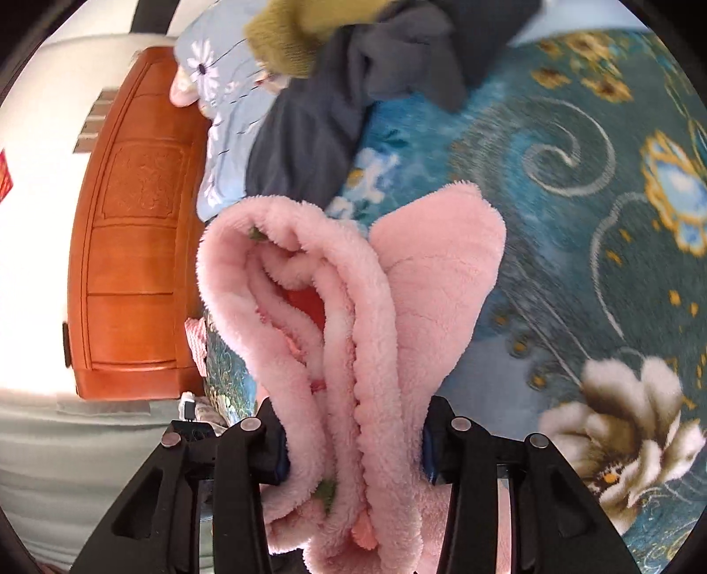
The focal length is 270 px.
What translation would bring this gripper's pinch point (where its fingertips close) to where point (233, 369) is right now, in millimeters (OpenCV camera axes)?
(-328, 147, 552)

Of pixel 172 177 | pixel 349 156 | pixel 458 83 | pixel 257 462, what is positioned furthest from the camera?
pixel 172 177

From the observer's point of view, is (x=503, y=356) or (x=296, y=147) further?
(x=296, y=147)

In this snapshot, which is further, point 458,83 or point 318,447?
point 458,83

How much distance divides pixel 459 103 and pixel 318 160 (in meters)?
0.183

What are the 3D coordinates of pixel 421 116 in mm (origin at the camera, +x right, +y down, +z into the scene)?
(71, -191, 222)

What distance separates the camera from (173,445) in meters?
0.062

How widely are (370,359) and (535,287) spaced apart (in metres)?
0.148

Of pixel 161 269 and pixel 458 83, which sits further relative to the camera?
pixel 161 269

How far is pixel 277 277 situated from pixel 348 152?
236 millimetres

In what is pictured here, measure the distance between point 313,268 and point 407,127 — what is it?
23.2cm

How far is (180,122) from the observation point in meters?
0.805

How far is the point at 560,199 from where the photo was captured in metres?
0.138

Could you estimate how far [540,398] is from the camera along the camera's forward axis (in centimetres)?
15.1

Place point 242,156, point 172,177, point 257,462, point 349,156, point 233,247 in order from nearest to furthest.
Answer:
point 257,462
point 233,247
point 349,156
point 242,156
point 172,177

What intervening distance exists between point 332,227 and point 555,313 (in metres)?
0.161

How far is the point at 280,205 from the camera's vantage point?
0.087 meters

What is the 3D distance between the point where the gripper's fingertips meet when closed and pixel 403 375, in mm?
42

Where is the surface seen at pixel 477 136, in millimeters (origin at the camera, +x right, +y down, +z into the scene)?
(107, -143, 182)

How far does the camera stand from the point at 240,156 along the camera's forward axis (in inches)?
18.92

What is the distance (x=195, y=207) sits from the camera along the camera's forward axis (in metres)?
0.913

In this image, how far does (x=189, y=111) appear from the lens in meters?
0.819

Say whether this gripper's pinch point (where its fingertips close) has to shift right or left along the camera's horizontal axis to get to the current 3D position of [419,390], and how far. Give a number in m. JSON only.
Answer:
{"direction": "right", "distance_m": 0.023}

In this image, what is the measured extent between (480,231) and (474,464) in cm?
9.1

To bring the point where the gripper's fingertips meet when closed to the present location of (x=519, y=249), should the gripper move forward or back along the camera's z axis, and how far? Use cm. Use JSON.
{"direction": "forward", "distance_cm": 3.9}

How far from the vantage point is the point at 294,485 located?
2.74 inches

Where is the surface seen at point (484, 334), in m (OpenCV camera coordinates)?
(0.103, 0.024, 0.192)
